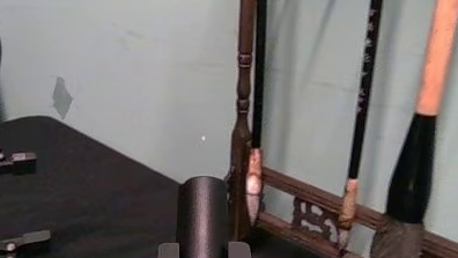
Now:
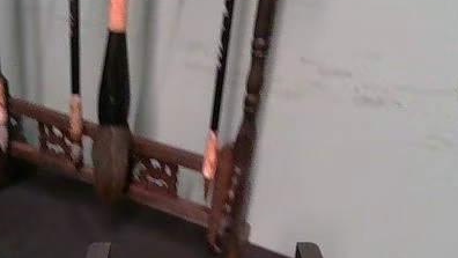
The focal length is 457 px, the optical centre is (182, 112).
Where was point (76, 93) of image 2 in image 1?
[354, 176]
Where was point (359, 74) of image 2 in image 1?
out of view
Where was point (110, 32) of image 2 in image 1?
[416, 115]
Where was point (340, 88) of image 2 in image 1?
out of view
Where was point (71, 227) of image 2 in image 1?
out of view
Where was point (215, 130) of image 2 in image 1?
out of view
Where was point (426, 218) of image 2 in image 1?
out of view
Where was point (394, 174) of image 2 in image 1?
out of view
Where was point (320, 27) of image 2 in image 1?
out of view
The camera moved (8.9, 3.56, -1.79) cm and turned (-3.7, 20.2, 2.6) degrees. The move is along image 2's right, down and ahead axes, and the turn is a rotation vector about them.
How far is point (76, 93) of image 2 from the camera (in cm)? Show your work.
Match in image 1: (354, 176)
Lens distortion: small
Without the rotation = (354, 176) rotated by (3.7, -20.2, -2.6) degrees = (187, 139)
Shift in x = 187 - 76 = 111 px
Pixels from centre = 187 - 182 = 5 px
Depth = (focal length × move right - pixels from centre × move ahead) / shift = (457 × 8.9 - 5 × (-1.79)) / 111 = (4067.3 - (-8.95)) / 111 = 4076.25 / 111 = 36.7 cm
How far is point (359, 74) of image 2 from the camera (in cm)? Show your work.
Match in image 1: out of view, so can't triangulate
Depth by eye ≈ 32.5 cm
